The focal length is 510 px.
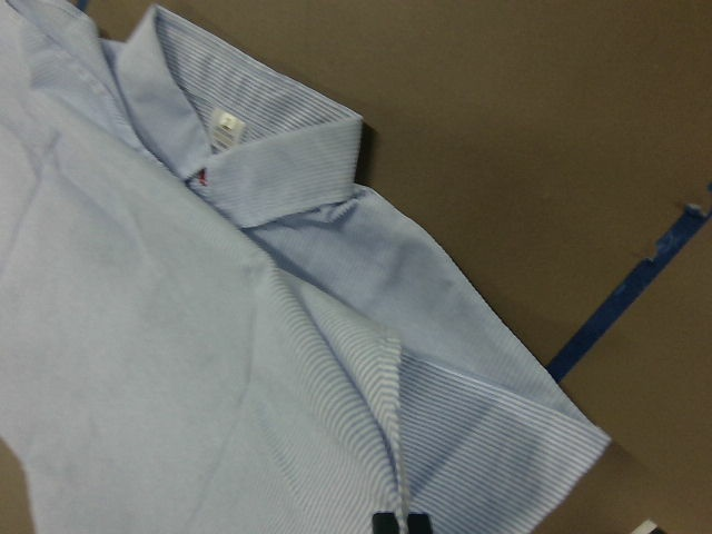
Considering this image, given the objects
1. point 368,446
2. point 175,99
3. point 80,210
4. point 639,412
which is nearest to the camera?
point 368,446

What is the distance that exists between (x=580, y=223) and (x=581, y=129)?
46 mm

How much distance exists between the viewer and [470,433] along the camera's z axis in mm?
271

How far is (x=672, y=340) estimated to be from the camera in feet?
0.809

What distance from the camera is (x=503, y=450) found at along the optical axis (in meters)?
0.263

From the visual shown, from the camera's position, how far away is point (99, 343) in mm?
389

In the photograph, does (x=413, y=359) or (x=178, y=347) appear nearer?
(x=413, y=359)

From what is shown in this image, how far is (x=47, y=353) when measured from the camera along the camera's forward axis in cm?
41.6

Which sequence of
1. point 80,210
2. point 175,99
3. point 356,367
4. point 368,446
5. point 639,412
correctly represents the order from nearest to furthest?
point 368,446, point 356,367, point 639,412, point 175,99, point 80,210

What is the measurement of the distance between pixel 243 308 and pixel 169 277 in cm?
6.5

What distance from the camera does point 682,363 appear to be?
0.246 meters

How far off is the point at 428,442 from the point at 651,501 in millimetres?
113

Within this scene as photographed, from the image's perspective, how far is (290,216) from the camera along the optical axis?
313mm

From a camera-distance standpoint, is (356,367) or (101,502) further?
(101,502)

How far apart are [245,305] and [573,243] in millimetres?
193

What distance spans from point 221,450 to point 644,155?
30.4 cm

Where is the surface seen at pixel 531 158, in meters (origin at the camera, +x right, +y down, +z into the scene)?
(0.089, -0.055, 0.263)

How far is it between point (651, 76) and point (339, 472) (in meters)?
0.225

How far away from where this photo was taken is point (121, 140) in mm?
348

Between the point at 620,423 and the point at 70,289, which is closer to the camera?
the point at 620,423

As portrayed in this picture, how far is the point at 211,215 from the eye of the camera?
0.324 meters

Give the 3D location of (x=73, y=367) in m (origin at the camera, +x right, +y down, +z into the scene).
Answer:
(-0.223, 0.081, 0.404)

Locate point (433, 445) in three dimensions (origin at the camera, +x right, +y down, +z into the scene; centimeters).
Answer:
(4.1, 9.7, 27.7)
